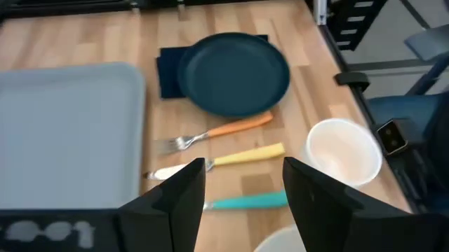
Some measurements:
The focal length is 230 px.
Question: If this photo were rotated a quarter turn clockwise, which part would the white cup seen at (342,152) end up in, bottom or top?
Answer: Bottom.

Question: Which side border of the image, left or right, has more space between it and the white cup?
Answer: Left.

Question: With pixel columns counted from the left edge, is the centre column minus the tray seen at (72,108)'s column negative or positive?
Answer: Positive.

